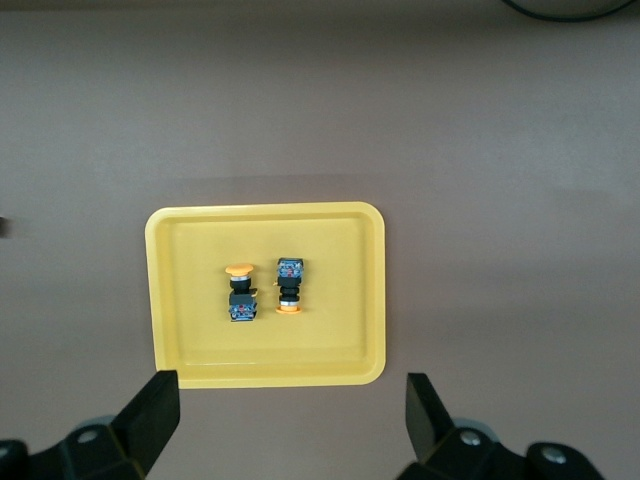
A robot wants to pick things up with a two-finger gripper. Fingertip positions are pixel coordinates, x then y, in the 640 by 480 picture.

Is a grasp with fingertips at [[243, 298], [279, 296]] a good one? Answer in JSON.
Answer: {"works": false, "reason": "finger_hits_object"}

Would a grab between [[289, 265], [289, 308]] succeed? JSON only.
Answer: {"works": false, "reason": "finger_hits_object"}

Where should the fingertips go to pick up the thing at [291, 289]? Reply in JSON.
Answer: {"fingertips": [[272, 282], [308, 283]]}

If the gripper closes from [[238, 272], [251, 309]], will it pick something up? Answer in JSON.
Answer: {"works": false, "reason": "too_narrow"}

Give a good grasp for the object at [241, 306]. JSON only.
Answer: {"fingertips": [[225, 291], [265, 290]]}

